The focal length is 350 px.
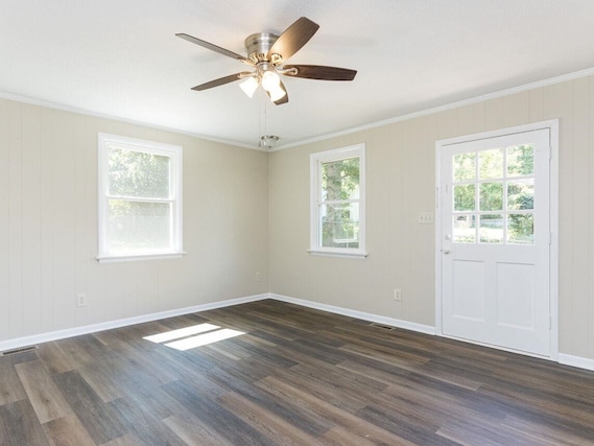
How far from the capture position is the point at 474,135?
3.46m

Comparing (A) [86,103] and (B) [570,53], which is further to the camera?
(A) [86,103]

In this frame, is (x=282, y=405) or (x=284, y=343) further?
(x=284, y=343)

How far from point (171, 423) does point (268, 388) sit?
2.37 ft

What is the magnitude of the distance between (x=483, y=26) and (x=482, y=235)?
76.6 inches

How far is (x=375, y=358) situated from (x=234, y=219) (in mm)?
2896

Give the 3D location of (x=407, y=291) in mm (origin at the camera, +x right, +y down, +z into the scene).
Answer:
(1243, 778, 3958)

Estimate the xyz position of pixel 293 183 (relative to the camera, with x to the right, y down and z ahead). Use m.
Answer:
(-0.05, -0.60, 5.20)

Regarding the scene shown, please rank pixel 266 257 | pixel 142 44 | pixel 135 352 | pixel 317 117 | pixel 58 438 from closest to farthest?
pixel 58 438 < pixel 142 44 < pixel 135 352 < pixel 317 117 < pixel 266 257

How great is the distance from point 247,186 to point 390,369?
3.37 meters

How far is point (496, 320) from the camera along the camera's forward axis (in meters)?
3.36

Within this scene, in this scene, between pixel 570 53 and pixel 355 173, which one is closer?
pixel 570 53

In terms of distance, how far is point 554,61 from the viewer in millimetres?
2682

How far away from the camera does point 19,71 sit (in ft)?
8.81

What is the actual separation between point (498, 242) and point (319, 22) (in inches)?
101

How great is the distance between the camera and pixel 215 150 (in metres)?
4.88

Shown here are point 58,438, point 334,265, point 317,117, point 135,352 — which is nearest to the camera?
point 58,438

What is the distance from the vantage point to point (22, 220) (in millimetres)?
3259

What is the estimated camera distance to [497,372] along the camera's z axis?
283 centimetres

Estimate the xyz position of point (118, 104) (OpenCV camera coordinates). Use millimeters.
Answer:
(-1832, -1208, 3467)

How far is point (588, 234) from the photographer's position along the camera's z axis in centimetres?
290

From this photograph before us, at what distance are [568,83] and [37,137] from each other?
16.0 ft

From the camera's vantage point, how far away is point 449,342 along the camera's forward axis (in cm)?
353
